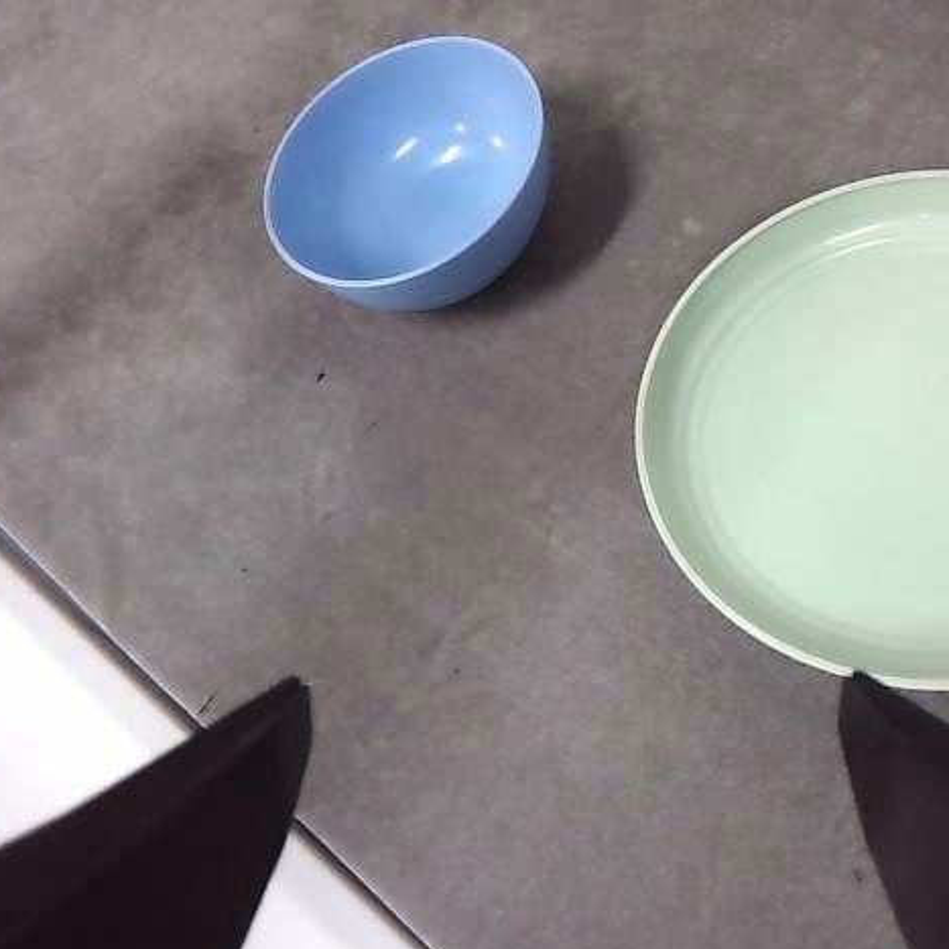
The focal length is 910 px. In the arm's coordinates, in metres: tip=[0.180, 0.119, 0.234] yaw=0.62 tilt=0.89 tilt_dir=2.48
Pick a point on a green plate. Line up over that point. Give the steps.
Green plate: at (933, 427)
Spot straight below the gripper: (786, 856)
Offset right in the image ≈ 0.068 m
Offset up in the image ≈ 0.145 m
Image right, in the arm's axes = (cos(yaw), sin(yaw)) = (cos(0.62), sin(0.62)) = (0.814, 0.581)
Image up, in the arm's axes = (-sin(yaw), cos(yaw)) = (-0.581, 0.814)
Move = offset right × image right + offset up × image up = 0.068 × (0.814, 0.581) + 0.145 × (-0.581, 0.814) = (-0.029, 0.158) m
New position = tip + move = (0.180, 0.119) + (-0.029, 0.158) = (0.151, 0.277) m
Distance to move = √((-0.029)² + 0.158²) = 0.161 m
Lined up before the move (within 0.02 m)? 0.161 ≥ 0.02, so no
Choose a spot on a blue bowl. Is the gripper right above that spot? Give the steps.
Blue bowl: at (405, 175)
Spot straight below the gripper: (786, 856)
Offset right in the image ≈ -0.157 m
Offset up in the image ≈ 0.321 m
Image right, in the arm's axes = (cos(yaw), sin(yaw)) = (cos(0.62), sin(0.62)) = (0.814, 0.581)
Image up, in the arm's axes = (-sin(yaw), cos(yaw)) = (-0.581, 0.814)
Move = offset right × image right + offset up × image up = -0.157 × (0.814, 0.581) + 0.321 × (-0.581, 0.814) = (-0.314, 0.170) m
New position = tip + move = (0.180, 0.119) + (-0.314, 0.170) = (-0.134, 0.289) m
Distance to move = √((-0.314)² + 0.170²) = 0.357 m
Lined up (within 0.02 m)? 0.357 ≥ 0.02, so no
